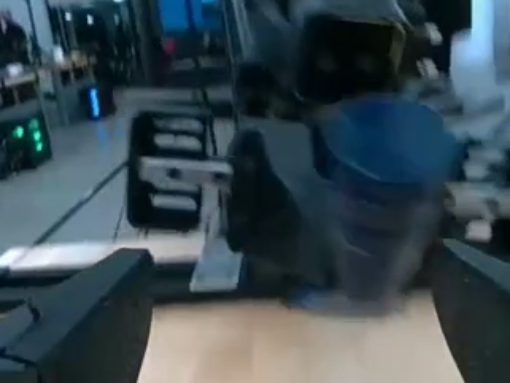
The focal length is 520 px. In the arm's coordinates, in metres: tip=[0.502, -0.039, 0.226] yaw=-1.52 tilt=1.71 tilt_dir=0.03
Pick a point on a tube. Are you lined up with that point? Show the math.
Tube: at (382, 186)
Where the gripper would land, going straight down: below the picture
Error right in the picture: about 0.025 m
Error up in the picture: about 0.023 m
Picture right, in the arm's axes = (cos(yaw), sin(yaw)) = (cos(-1.52), sin(-1.52)) = (0.051, -0.999)
Picture up, in the arm's axes = (-sin(yaw), cos(yaw)) = (0.999, 0.051)
Move = error right * picture right + error up * picture up = 0.025 * (0.051, -0.999) + 0.023 * (0.999, 0.051) = (0.024, -0.024) m
Goal = tip + move = (0.502, -0.039) + (0.024, -0.024) = (0.526, -0.063) m
Distance to move = sqrt(0.024^2 + (-0.024)^2) = 0.034 m
Lined up (within 0.02 m)? 0.034 >= 0.02, so no
